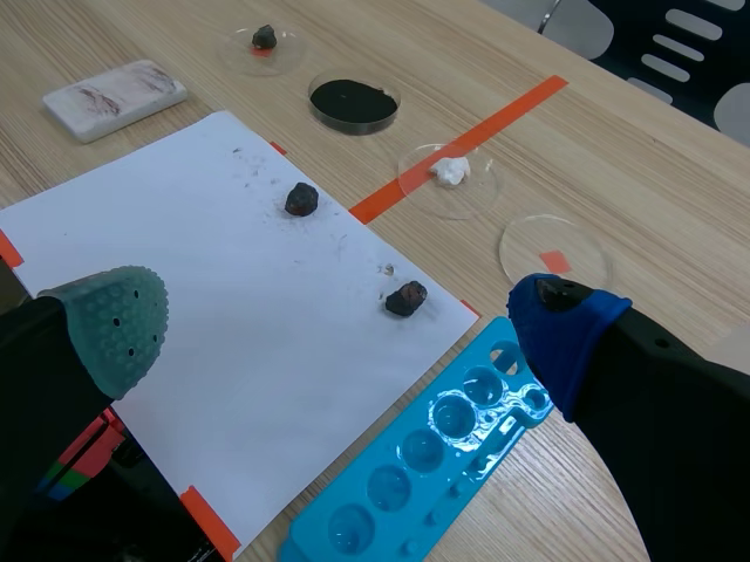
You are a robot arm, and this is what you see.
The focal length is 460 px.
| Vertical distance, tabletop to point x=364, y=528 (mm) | 71 |
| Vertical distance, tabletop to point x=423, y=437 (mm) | 70 |
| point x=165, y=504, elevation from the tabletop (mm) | 0 |
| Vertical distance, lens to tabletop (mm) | 281 |
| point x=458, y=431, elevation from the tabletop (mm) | 70 |
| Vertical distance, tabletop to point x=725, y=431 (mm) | 222 |
